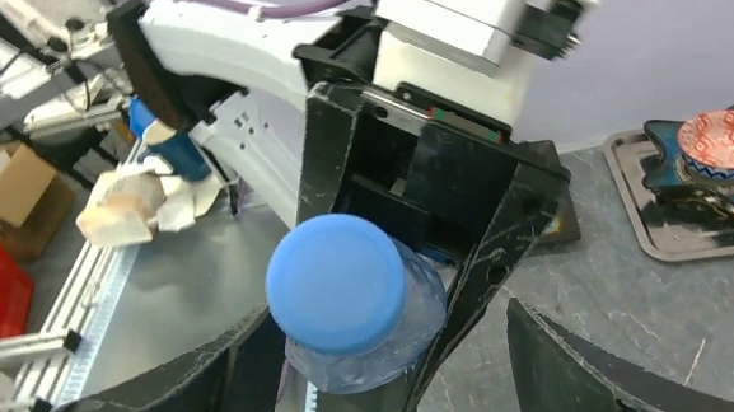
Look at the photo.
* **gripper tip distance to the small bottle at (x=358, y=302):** 4.2 centimeters
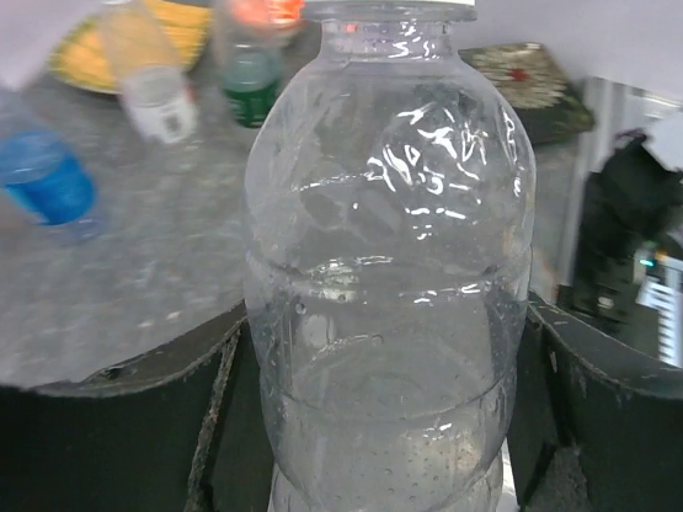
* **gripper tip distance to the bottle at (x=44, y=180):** 40.5 centimeters
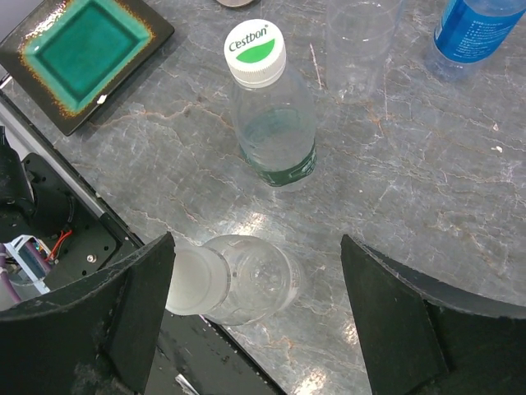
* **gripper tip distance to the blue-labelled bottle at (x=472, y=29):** 29.8 centimeters
